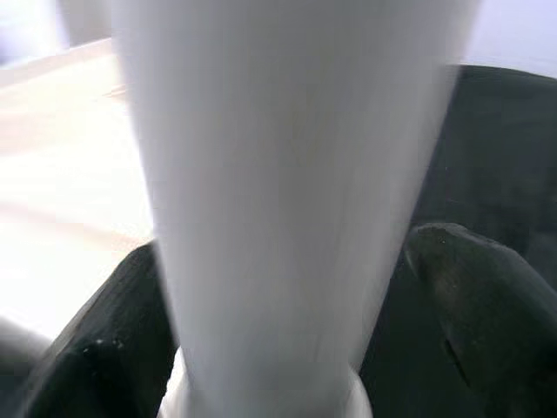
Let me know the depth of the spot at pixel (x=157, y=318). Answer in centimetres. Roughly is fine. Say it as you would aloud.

seven centimetres

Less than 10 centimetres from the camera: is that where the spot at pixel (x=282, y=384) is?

yes

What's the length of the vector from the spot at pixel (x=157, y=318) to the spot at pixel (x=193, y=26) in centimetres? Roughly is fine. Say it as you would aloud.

five centimetres

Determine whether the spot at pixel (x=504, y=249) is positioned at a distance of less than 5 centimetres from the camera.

no

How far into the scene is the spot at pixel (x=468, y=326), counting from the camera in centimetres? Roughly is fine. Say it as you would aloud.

seven centimetres

